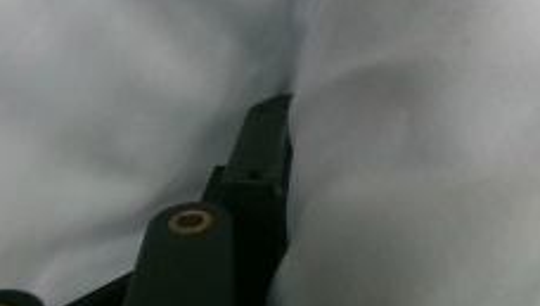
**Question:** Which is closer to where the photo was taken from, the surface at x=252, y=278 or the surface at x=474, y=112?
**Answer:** The surface at x=474, y=112

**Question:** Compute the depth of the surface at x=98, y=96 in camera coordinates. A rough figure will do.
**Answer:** 10 centimetres

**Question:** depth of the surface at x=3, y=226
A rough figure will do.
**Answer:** 10 centimetres

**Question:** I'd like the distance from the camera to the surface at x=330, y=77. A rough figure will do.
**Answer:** 8 centimetres

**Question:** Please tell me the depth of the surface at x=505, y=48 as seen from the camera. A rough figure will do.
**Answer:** 6 centimetres

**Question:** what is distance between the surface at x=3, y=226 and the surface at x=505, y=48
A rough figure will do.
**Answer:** 9 centimetres

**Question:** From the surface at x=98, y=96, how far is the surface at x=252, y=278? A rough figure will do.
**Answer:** 5 centimetres

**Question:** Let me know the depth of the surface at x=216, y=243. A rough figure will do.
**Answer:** 7 centimetres

